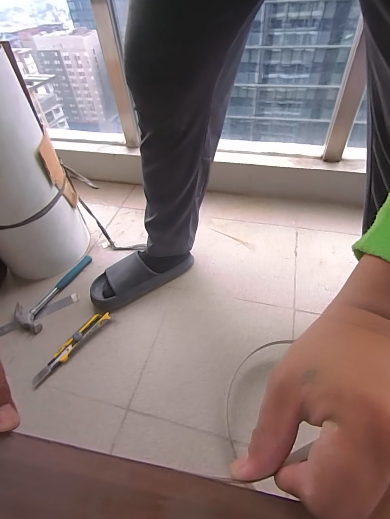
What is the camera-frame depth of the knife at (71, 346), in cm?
63.0
